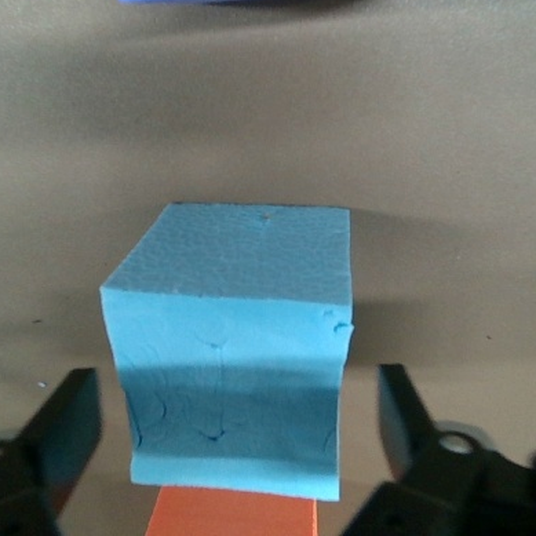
- Euclidean distance to the blue block at (232,342) from fingertips: 5 cm
